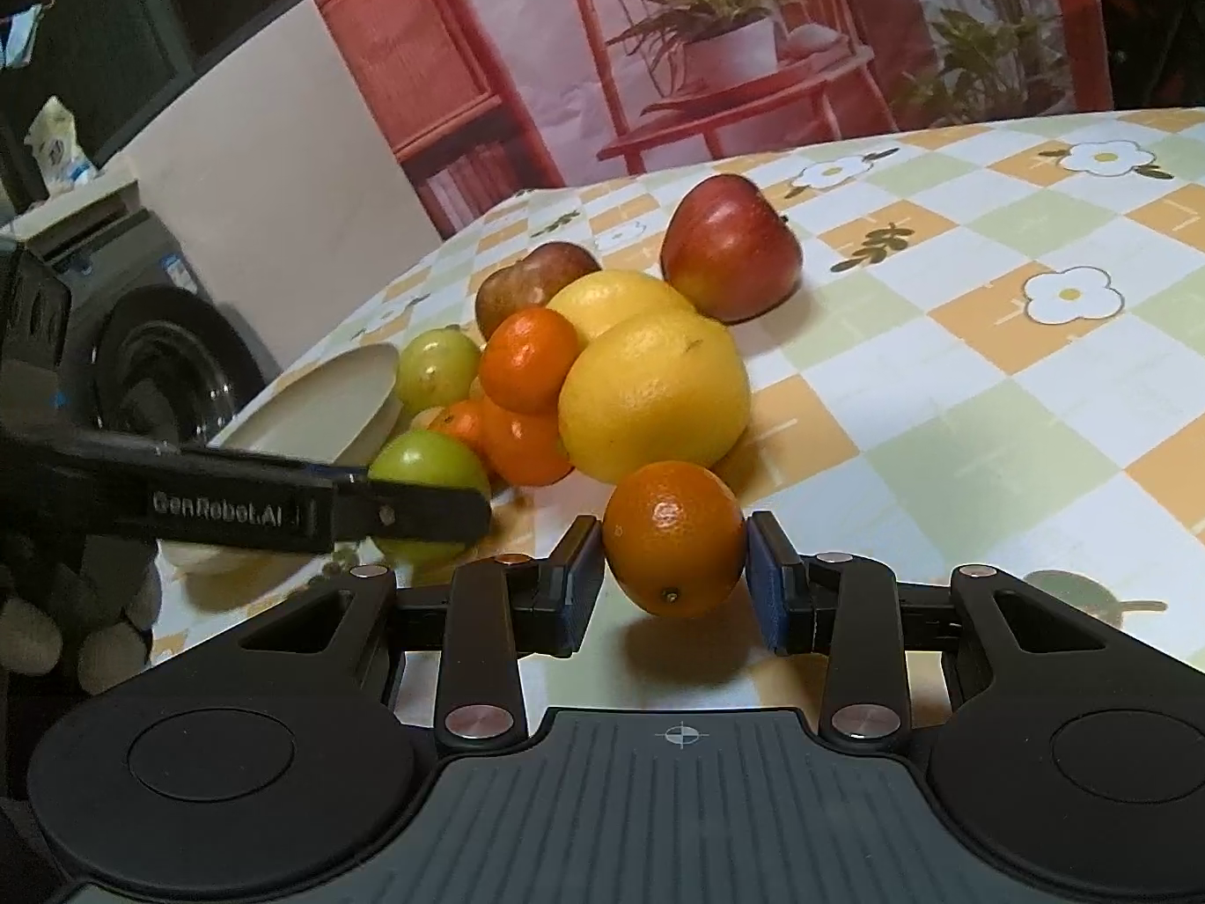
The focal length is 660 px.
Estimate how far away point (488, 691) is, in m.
0.06
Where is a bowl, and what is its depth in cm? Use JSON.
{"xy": [334, 413], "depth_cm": 39.6}
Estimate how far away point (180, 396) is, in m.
1.09
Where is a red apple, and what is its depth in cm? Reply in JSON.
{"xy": [731, 253], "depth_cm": 25.4}
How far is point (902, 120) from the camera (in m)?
0.98
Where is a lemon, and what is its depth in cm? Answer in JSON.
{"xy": [657, 389], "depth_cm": 19.1}
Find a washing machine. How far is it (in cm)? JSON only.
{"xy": [154, 361], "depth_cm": 103.2}
